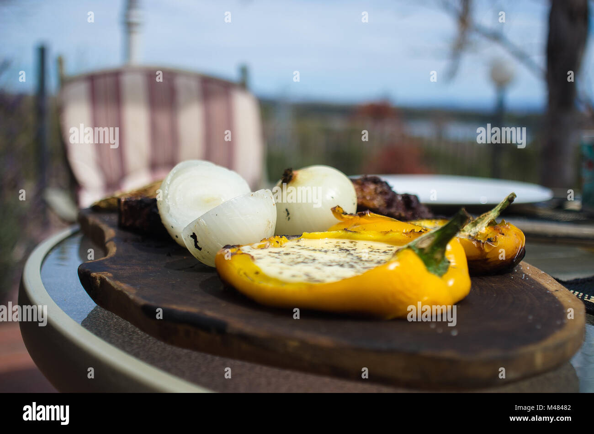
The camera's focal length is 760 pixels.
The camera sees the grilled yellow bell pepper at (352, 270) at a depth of 35.3 cm.
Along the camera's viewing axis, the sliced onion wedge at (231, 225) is 40.0 cm out.
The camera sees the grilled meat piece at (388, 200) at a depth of 48.3 cm.
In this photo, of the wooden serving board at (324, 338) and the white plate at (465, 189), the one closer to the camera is the wooden serving board.
